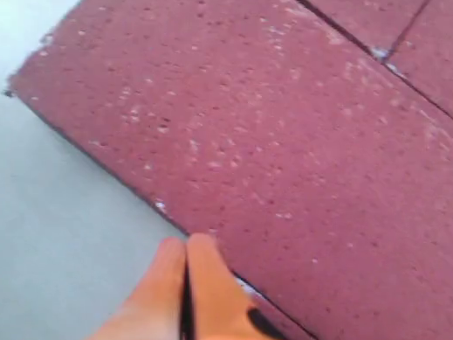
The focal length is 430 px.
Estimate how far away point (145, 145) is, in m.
0.186
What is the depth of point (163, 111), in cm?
19.0
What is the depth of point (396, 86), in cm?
20.1
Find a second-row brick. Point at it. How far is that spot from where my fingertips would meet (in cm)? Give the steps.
Where the fingertips would meet: pixel (188, 269), depth: about 12.0 cm
Second-row brick: pixel (280, 139), depth: about 19.2 cm
Ahead = object depth - fingertip depth = 19.2 - 12.0 = 7.2 cm
Right of the fingertips: about 4.1 cm
Down from the fingertips: about -3.9 cm
Distance = sqrt(ahead^2 + right^2 + down^2) = sqrt(7.2^2 + 4.1^2 + (-3.9)^2) = 9.2 cm
